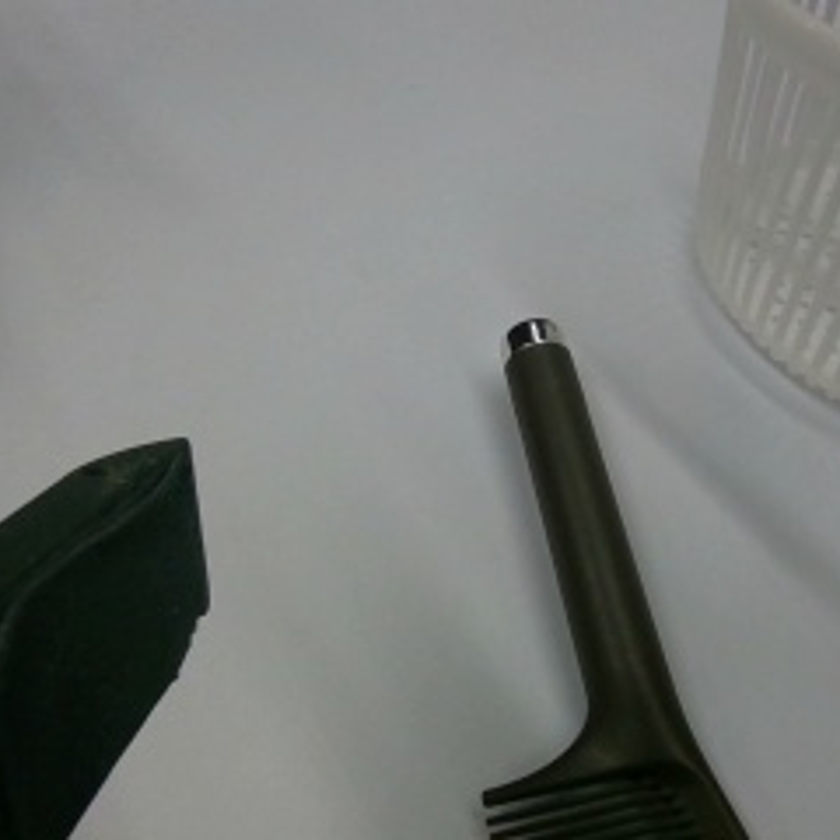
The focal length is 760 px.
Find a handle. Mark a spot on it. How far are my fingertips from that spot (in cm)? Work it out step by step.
Where the fingertips would meet: pixel (566, 463), depth ≈ 11.2 cm
Handle: pixel (617, 649), depth ≈ 16.3 cm
Forward = object depth - fingertip depth = 16.3 - 11.2 = 5.1 cm
Right of the fingertips ≈ 1.5 cm
Down from the fingertips ≈ 4.3 cm
Distance = √(forward² + right² + down²) = √(5.1² + 1.5² + 4.3²) = 6.8 cm
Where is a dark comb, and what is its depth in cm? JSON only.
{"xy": [628, 789], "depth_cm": 15.0}
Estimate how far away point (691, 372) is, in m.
0.224
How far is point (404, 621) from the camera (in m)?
0.182
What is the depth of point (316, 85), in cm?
31.5
